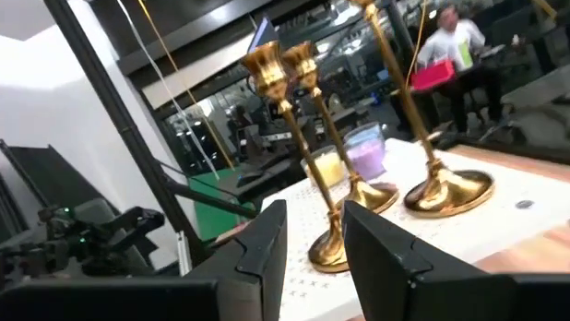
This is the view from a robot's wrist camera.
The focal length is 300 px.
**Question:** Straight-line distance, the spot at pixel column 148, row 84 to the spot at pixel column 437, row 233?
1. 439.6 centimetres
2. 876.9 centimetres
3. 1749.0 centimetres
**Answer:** 1

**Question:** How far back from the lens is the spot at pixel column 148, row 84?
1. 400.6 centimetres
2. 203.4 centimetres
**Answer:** 1

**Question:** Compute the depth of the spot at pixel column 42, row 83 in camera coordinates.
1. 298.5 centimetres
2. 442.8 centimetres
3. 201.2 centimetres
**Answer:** 1

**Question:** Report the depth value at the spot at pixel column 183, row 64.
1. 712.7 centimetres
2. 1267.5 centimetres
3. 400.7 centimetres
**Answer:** 3

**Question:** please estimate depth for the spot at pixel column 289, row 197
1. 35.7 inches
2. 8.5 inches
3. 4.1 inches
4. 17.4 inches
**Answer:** 4

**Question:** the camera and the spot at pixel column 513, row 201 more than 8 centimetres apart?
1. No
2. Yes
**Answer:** 2

